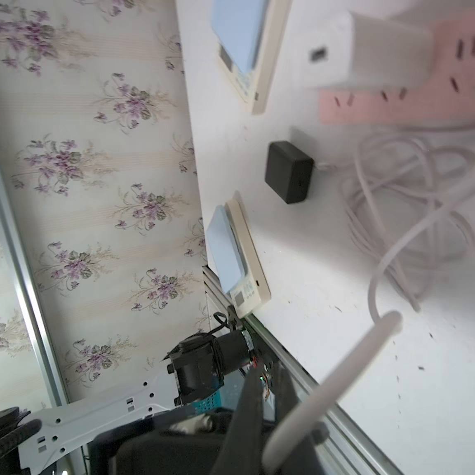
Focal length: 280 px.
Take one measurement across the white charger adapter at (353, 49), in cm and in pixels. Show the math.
True size ≈ 7.1 cm
Edge pixels: (292, 48), (433, 51)
Size in pixels = √((433 - 292)² + (51 - 48)²) = 141 px
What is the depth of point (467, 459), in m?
0.198
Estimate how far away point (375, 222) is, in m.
0.230
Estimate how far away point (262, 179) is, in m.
0.389
